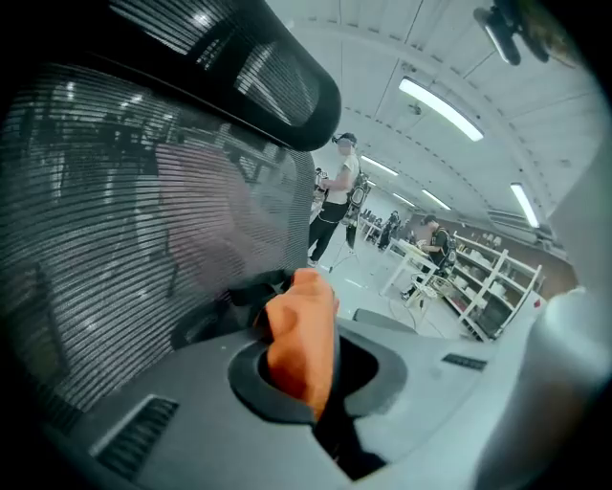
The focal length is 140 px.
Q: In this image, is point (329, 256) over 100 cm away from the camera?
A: yes
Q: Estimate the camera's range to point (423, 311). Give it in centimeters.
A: It's 199.6 cm away.
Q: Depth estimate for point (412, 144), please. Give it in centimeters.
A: About 241.3 cm.
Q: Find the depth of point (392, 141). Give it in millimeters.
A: Roughly 2657 mm from the viewpoint.
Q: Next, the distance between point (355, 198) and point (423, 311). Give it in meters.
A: Straight line: 2.351 m.
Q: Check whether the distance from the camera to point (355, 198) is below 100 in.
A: yes
